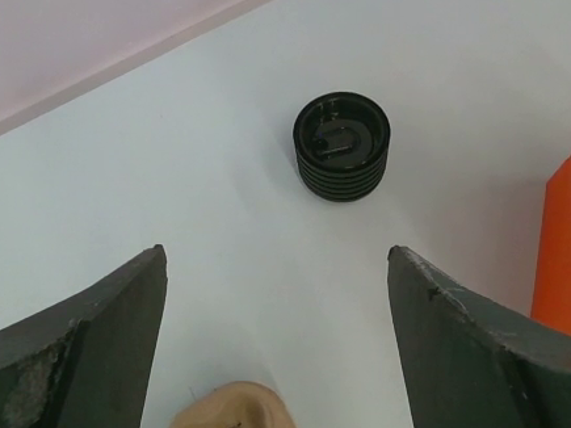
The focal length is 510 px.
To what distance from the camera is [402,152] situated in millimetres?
544

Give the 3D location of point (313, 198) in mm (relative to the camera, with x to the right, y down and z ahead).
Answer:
(29, -16, 538)

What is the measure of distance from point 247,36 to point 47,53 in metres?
0.234

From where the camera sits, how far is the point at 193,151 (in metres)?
0.575

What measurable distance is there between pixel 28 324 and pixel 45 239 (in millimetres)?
518

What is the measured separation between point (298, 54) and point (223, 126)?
126mm

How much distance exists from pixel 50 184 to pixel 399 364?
1.396 feet

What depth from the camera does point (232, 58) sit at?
612mm

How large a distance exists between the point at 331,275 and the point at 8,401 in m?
0.453

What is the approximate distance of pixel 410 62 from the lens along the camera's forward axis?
582 millimetres

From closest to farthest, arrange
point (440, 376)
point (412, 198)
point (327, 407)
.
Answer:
point (440, 376), point (327, 407), point (412, 198)

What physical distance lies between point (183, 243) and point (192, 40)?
264 mm

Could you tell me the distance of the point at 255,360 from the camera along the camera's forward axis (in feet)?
1.607

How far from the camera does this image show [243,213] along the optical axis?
0.542 meters

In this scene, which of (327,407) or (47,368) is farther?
(327,407)

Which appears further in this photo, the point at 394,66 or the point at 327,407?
the point at 394,66

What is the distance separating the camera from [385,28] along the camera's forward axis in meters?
0.602

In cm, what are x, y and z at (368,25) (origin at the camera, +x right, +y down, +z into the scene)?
(9.9, -22.6, 60.6)

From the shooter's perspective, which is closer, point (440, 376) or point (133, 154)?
point (440, 376)

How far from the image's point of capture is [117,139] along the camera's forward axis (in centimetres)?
59.2

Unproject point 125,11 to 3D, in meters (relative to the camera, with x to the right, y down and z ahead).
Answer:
(-0.186, -0.236, 0.583)

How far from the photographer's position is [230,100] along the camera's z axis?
593 millimetres

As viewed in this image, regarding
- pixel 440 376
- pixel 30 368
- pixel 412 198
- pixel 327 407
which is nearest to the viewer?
pixel 30 368
